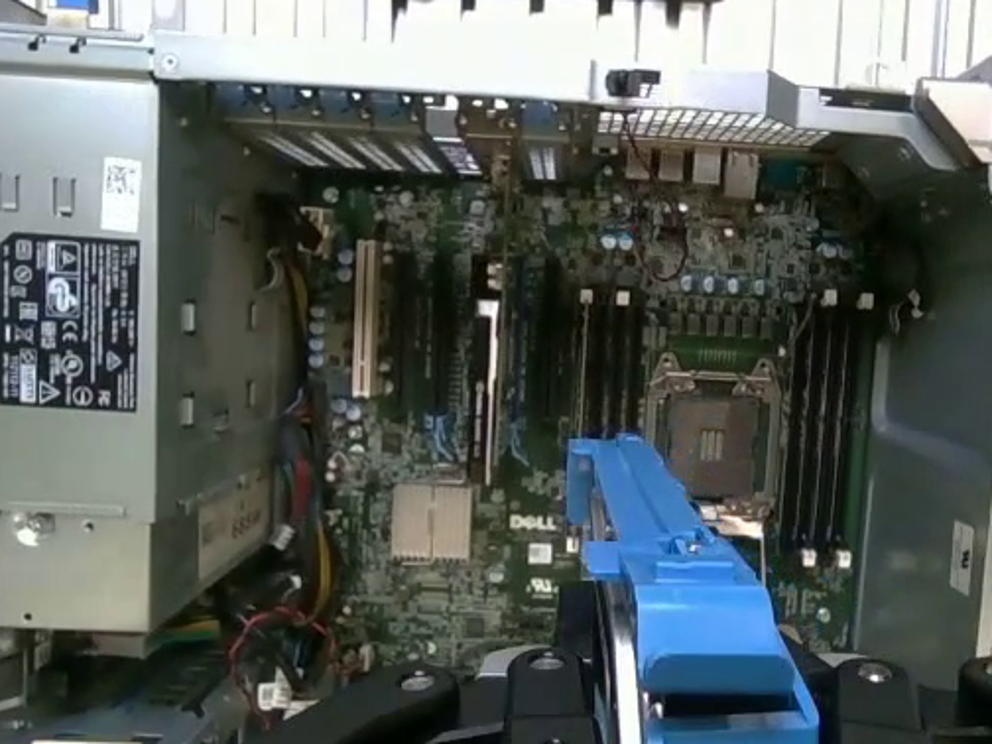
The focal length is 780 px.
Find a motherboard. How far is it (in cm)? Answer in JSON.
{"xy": [496, 319], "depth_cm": 37.1}
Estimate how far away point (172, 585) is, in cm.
31.8
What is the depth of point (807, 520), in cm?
45.3
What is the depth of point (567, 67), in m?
0.283
